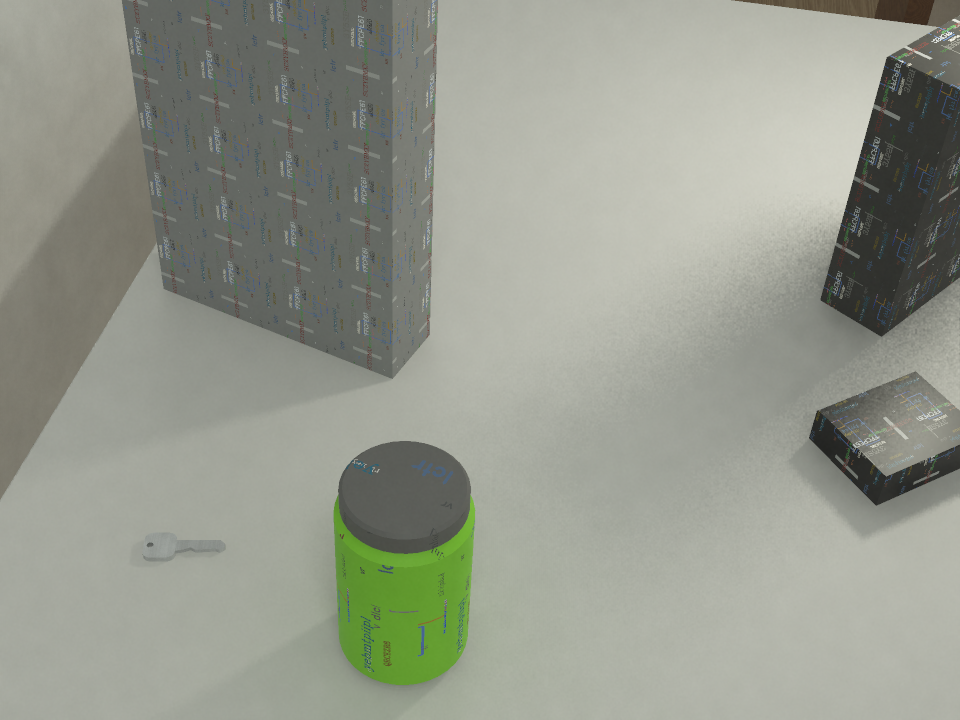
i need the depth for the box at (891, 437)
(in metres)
0.894
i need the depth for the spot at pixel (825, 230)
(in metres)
1.105
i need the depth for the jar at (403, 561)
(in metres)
0.694
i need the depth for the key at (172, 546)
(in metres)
0.831
